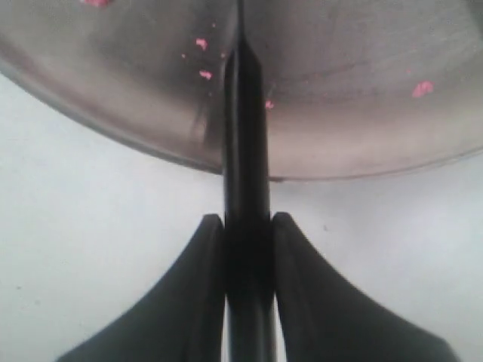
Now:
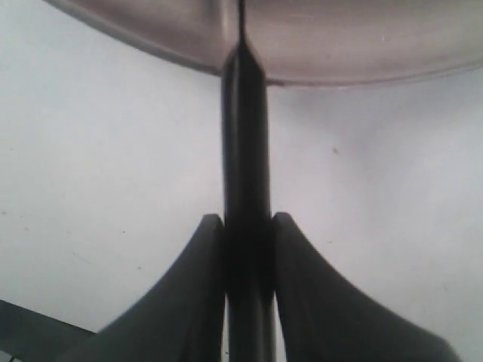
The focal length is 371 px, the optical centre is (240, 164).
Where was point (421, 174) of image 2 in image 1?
[402, 248]
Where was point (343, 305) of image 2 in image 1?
on the gripper
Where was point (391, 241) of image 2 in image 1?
hidden
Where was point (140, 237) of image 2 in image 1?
hidden
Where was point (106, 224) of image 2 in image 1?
[106, 301]
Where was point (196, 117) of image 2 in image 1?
[193, 201]
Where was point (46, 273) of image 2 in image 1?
[46, 350]
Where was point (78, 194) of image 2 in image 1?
[81, 274]
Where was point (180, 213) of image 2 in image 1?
hidden
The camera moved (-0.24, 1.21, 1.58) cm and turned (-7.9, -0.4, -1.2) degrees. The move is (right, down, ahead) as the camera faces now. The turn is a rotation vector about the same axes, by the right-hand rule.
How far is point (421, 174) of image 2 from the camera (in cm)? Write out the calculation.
Match in image 1: (402, 248)
Lens distortion: small
Corrected for the turn = (402, 248) rotated by (7.9, 0.4, 1.2) degrees = (400, 199)
Disparity in y = 199 − 174 = 25 px
Pixels from centre = 199 − 164 = 35 px
Depth = (focal length × move down − pixels from centre × move ahead) ÷ disparity = (371 × 1.21 − 35 × 1.58) ÷ 25 = (448.91 − 55.3) ÷ 25 = 393.61 ÷ 25 = 15.7 cm
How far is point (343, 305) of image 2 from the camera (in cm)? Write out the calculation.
Match in image 1: it moves with the camera, so can't triangulate
Depth ≈ 7.0 cm
